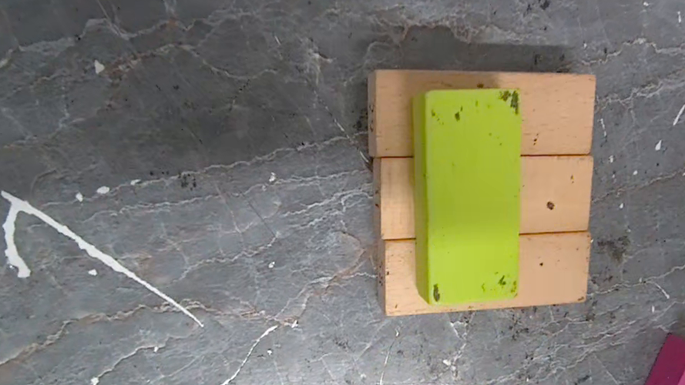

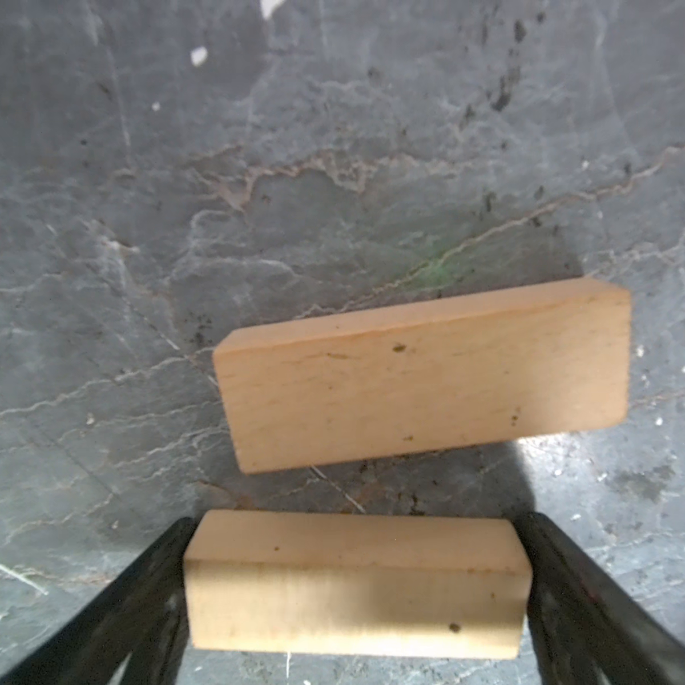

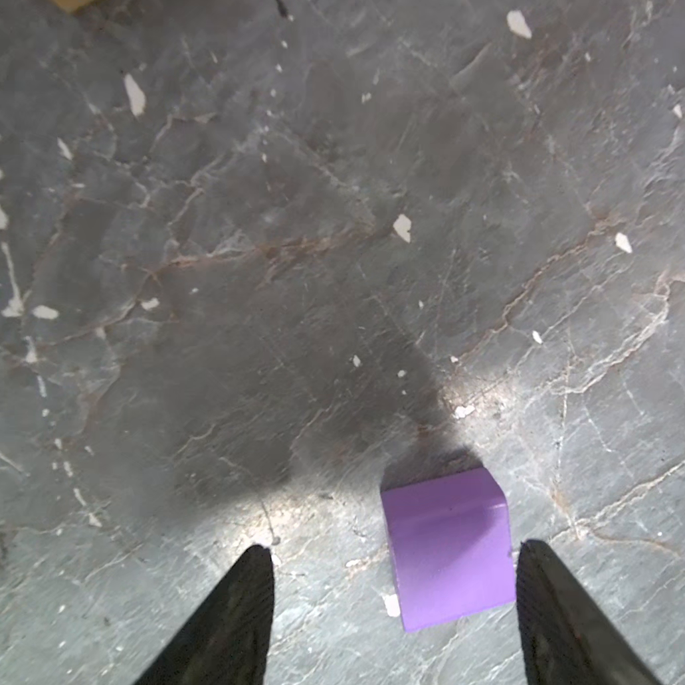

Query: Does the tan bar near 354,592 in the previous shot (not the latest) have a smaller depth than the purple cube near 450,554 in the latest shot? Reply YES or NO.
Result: YES
